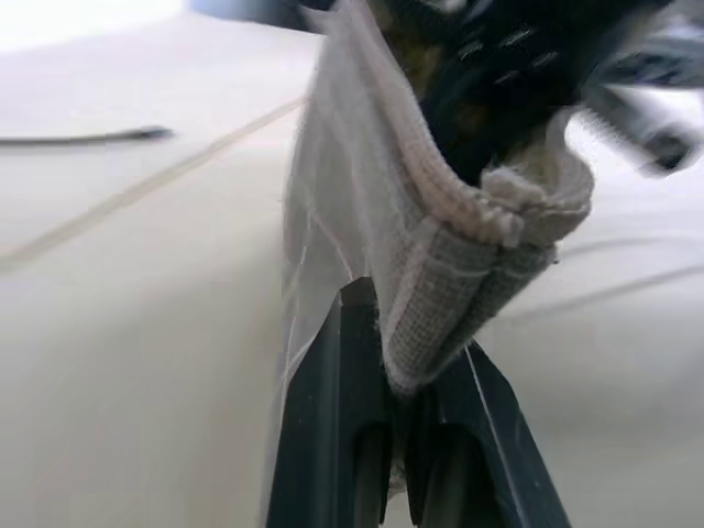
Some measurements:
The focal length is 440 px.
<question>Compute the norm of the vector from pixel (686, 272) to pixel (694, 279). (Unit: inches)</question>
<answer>Around 0.3 in, point to point.</answer>
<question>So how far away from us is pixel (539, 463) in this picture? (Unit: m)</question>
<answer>Maybe 0.057 m.</answer>
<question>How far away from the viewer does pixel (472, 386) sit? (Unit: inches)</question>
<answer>I'd estimate 2.4 in.</answer>
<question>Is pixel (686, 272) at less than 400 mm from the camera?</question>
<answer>Yep</answer>
